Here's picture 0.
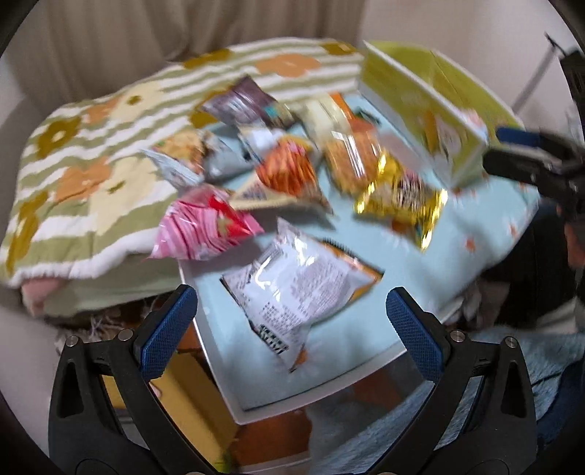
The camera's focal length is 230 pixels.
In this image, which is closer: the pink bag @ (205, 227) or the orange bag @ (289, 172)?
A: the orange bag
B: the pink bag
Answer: B
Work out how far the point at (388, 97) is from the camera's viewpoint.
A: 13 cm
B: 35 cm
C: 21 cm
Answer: B
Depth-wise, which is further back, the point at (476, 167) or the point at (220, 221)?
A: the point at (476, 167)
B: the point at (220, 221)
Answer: A
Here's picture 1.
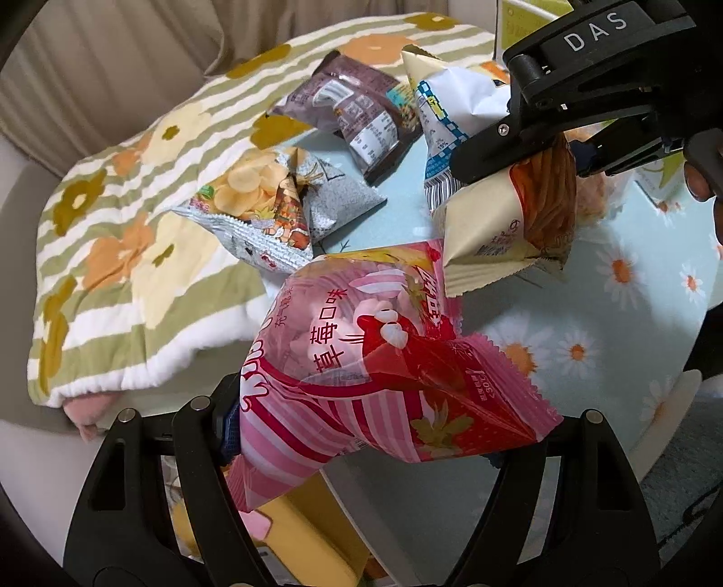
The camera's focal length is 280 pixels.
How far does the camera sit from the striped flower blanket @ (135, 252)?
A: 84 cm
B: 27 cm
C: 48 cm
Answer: C
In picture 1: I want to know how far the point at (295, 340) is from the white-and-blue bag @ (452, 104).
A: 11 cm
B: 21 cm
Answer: A
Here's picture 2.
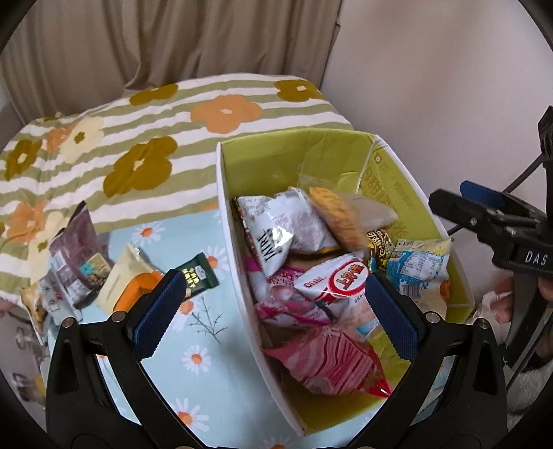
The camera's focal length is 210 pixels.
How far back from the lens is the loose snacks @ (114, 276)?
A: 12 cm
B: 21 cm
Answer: B
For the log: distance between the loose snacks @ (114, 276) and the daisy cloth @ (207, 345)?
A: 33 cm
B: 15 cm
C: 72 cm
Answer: B
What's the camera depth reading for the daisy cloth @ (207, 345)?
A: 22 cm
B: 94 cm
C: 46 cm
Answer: A
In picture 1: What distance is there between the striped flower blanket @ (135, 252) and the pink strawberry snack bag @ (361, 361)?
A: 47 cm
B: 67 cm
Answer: B
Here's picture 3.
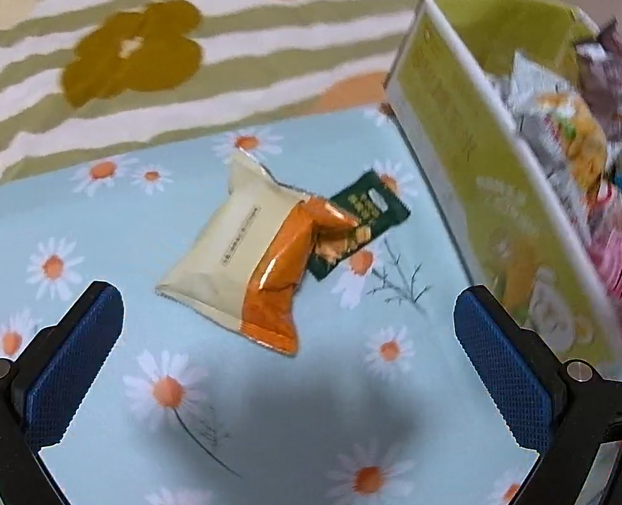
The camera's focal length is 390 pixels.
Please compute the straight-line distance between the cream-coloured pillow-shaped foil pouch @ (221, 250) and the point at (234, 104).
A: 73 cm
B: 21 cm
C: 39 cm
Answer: C
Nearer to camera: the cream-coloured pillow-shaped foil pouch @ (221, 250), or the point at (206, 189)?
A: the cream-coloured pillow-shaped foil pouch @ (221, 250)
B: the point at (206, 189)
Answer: A
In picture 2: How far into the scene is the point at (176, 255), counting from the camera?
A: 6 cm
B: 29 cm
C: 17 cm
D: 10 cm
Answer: B
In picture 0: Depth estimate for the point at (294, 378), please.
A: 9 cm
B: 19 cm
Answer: B
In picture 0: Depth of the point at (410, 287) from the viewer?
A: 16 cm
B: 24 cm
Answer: B
